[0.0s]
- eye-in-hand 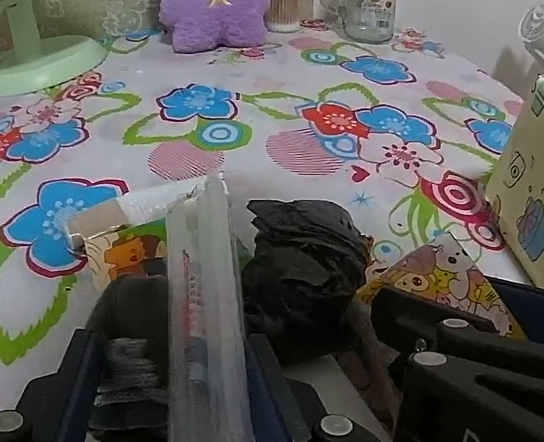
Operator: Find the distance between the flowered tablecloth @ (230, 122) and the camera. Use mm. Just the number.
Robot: 341
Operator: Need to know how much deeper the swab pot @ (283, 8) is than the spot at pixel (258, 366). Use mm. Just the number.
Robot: 442
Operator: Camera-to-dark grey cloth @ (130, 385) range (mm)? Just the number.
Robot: 107
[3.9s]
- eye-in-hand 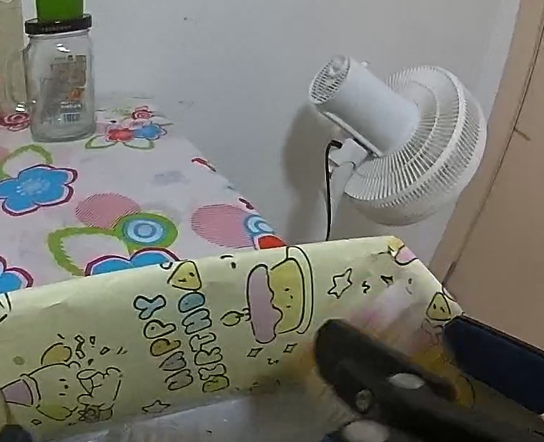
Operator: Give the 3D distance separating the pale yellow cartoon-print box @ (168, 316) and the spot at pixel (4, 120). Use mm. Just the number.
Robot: 488
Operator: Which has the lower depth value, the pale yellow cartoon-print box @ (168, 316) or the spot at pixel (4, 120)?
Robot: pale yellow cartoon-print box @ (168, 316)
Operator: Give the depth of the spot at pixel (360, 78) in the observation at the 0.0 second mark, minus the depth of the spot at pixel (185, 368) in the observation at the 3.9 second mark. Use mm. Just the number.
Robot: 261
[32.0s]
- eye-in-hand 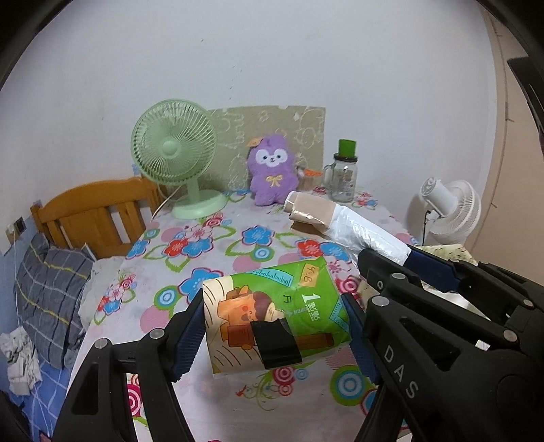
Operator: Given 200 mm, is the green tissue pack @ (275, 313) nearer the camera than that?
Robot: Yes.
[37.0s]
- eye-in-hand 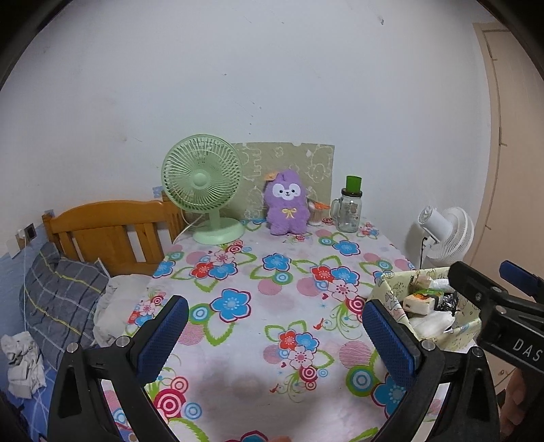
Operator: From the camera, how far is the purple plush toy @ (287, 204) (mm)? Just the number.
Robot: 654
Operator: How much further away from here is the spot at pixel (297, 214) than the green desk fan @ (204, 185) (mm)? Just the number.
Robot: 166
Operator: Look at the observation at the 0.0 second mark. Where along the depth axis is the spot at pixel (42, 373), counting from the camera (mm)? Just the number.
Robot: 162
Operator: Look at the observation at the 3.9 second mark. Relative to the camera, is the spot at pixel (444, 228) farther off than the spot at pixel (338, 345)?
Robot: Yes.
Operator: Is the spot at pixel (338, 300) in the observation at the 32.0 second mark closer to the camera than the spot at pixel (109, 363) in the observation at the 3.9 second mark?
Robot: Yes.
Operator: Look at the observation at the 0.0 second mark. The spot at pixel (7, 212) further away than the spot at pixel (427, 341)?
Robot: Yes.
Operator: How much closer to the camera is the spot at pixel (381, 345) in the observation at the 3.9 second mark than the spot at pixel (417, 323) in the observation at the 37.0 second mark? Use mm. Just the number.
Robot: 141
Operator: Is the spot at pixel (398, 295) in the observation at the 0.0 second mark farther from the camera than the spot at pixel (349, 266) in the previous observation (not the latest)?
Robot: No.
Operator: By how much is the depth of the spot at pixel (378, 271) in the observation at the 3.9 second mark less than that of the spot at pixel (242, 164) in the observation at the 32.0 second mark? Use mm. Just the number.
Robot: 463
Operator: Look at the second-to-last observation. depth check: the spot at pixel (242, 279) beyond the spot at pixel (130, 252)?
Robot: No.
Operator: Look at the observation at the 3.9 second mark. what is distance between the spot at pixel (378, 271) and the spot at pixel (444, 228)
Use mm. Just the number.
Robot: 1131
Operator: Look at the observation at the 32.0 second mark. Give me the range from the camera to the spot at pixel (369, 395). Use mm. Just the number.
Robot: 182
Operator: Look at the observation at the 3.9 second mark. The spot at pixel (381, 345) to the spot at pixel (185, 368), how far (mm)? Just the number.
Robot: 96
